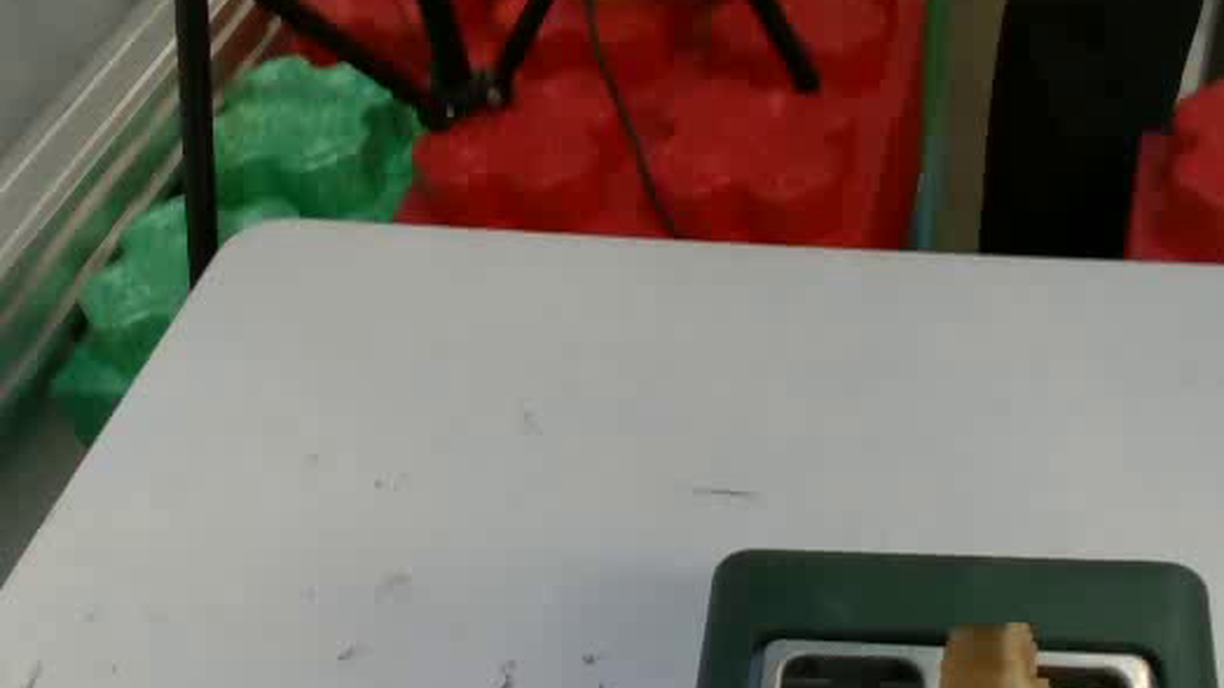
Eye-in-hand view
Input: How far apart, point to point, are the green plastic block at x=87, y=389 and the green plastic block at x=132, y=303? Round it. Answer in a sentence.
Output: My estimate is 6 cm.
